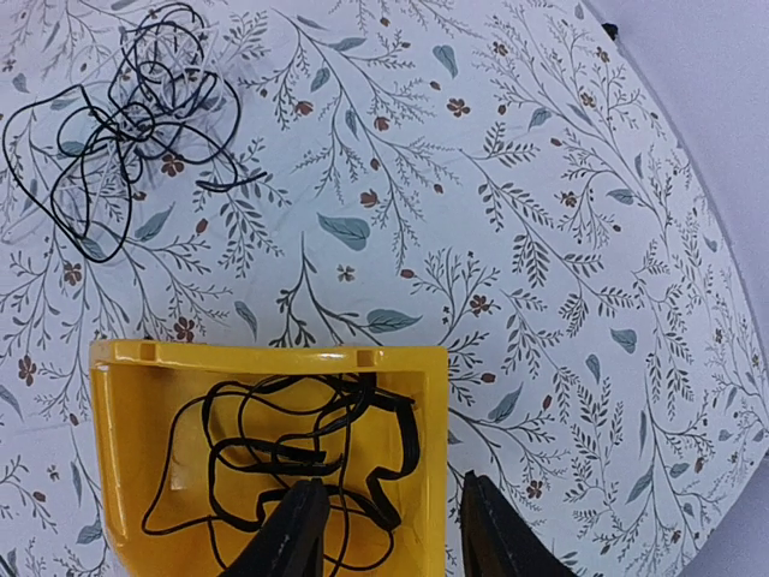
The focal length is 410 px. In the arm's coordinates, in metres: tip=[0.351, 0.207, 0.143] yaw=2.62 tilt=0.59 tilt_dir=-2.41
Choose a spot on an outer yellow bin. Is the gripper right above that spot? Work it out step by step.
Outer yellow bin: pixel (142, 379)
Spot straight below the gripper: (342, 406)
Offset right in the image ≈ -0.114 m
Offset up in the image ≈ 0.016 m
Image right, in the arm's axes = (cos(yaw), sin(yaw)) = (cos(2.62), sin(2.62)) = (-0.867, 0.498)
Image up, in the arm's axes = (-sin(yaw), cos(yaw)) = (-0.498, -0.867)
Move = offset right · image right + offset up · image up = -0.114 · (-0.867, 0.498) + 0.016 · (-0.498, -0.867) = (0.091, -0.071) m
New position = tip + move = (0.351, 0.207) + (0.091, -0.071) = (0.442, 0.136) m
Length of the move = √(0.091² + (-0.071)²) = 0.115 m
Lined up (within 0.02 m)? 0.115 ≥ 0.02, so no
